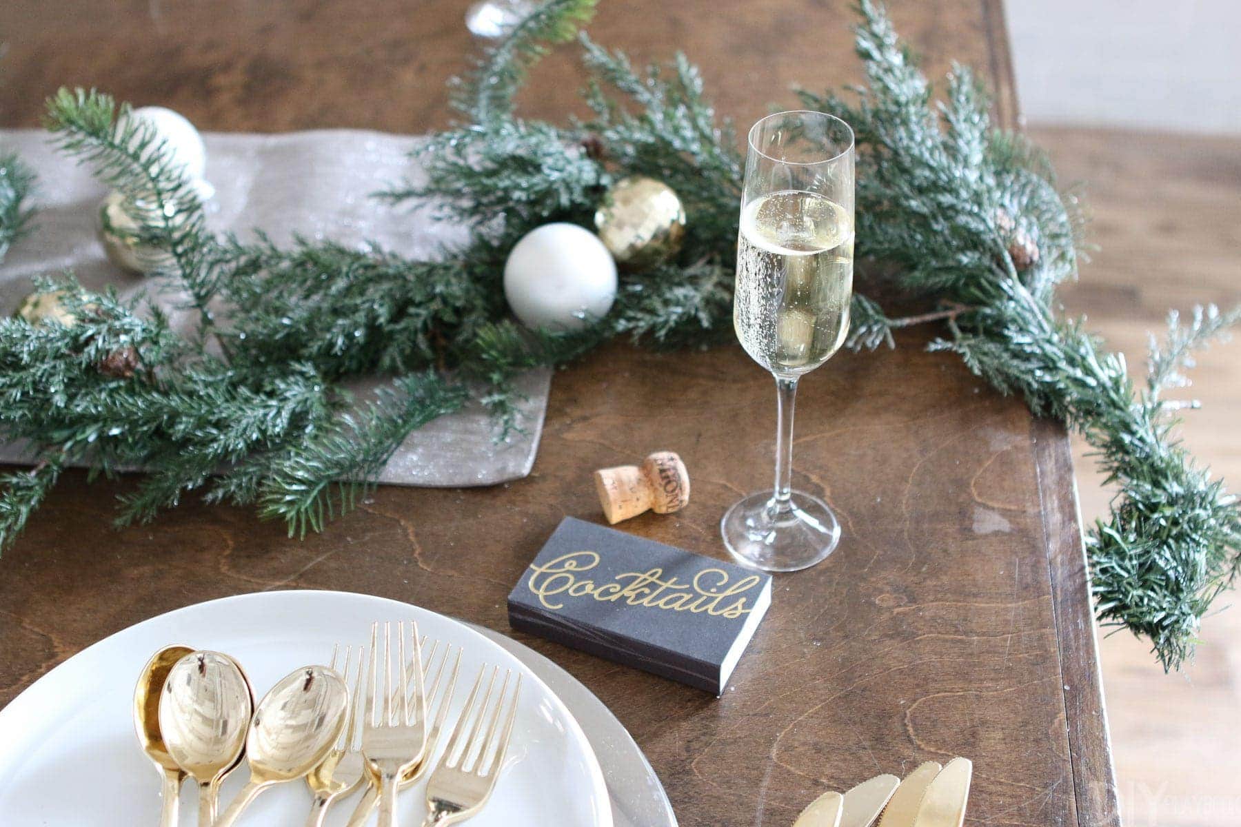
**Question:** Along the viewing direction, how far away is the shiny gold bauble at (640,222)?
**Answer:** About 91.4 cm from the camera.

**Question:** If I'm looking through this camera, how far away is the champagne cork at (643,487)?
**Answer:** It's about 81.1 cm away.

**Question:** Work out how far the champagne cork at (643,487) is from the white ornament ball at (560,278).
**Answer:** Somewhere around 13.9 cm.

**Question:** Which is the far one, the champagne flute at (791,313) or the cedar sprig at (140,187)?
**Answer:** The cedar sprig.

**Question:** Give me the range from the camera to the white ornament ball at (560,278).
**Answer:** About 88.7 cm from the camera.

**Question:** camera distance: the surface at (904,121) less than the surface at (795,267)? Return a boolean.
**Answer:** false

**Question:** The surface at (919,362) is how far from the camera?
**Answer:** I'd say 89.6 cm.

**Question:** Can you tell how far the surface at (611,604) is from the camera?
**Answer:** The surface at (611,604) sits about 74.7 cm away.

